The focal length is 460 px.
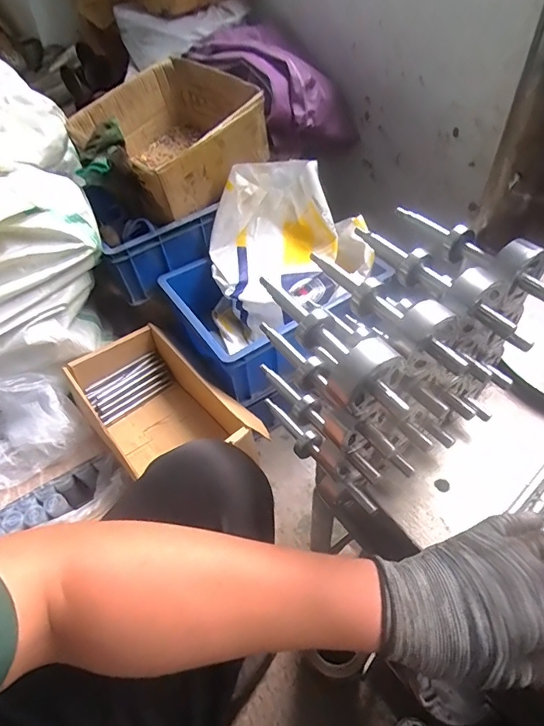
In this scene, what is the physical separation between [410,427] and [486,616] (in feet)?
0.472

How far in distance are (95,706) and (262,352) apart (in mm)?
551

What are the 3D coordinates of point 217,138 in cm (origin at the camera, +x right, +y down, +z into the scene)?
(-10.1, -41.8, 85.2)

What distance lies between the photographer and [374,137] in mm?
1196

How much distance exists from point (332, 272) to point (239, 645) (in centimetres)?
30.2

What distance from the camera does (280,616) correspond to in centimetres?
32.6

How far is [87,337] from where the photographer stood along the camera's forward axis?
92.6 cm

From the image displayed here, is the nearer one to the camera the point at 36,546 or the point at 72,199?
the point at 36,546

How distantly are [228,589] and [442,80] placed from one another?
110.9cm

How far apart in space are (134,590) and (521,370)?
445 millimetres

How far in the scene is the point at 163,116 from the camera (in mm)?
1032

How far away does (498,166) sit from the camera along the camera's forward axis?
35.0 centimetres

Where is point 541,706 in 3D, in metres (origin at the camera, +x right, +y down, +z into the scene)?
(0.360, 0.460, 0.612)

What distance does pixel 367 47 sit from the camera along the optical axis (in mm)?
1050

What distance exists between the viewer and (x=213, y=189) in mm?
930

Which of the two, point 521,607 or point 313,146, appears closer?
point 521,607

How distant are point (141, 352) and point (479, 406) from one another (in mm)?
695

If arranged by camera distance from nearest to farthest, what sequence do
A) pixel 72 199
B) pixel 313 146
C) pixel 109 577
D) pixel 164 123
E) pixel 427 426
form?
pixel 109 577, pixel 427 426, pixel 72 199, pixel 164 123, pixel 313 146

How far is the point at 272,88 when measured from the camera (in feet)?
3.095

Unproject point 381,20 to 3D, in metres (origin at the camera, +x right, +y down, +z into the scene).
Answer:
(0.236, -0.741, 0.990)

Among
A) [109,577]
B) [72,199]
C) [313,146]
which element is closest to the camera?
[109,577]

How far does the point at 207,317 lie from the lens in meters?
1.047

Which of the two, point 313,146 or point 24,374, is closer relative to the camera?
point 24,374
